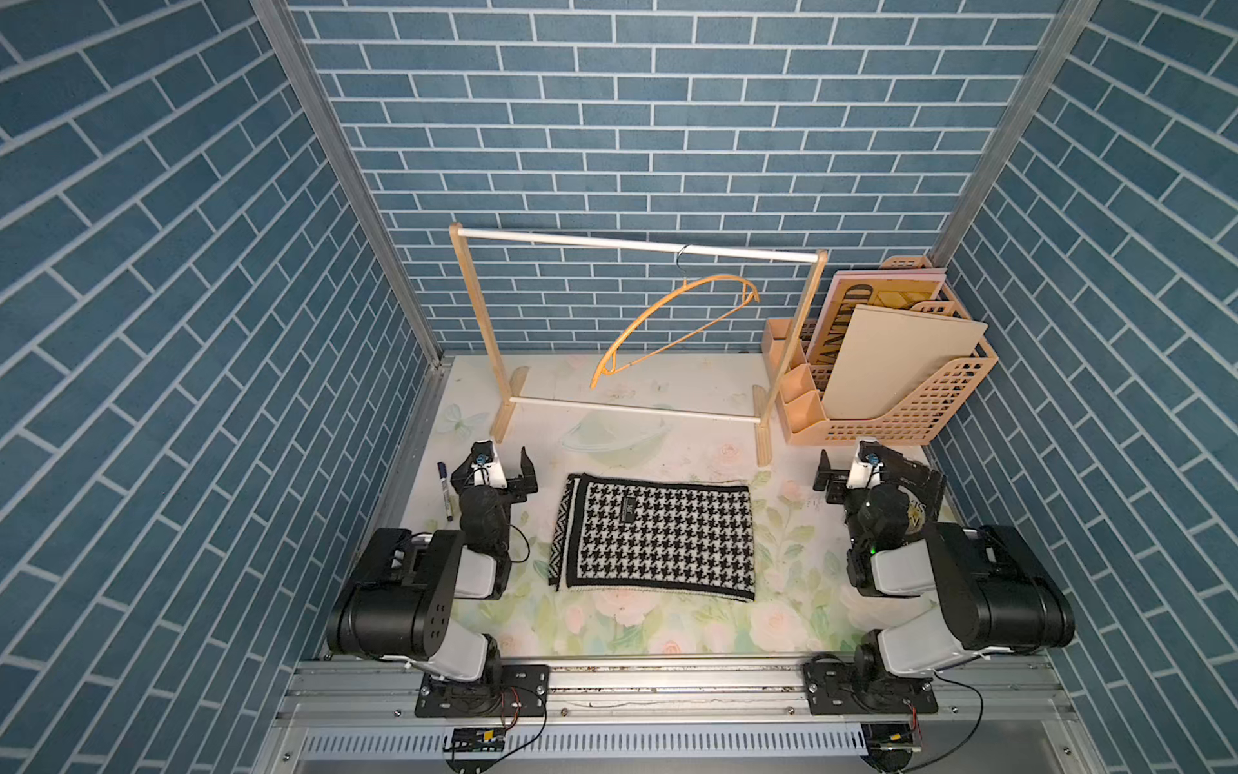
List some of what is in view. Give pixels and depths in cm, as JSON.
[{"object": "peach plastic file organizer", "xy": [891, 365], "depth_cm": 95.6}, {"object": "pink book in organizer", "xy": [848, 289], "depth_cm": 97.2}, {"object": "beige board in organizer", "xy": [890, 348], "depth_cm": 93.8}]
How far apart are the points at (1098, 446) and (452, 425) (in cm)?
116.9
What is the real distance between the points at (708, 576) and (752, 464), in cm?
27.6
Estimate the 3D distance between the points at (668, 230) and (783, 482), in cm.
58.4
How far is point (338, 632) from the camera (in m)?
0.44
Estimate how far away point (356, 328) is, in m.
0.94
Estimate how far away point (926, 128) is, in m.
0.84
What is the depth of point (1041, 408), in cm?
78.9
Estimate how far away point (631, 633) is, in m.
0.81
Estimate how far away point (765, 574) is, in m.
0.88
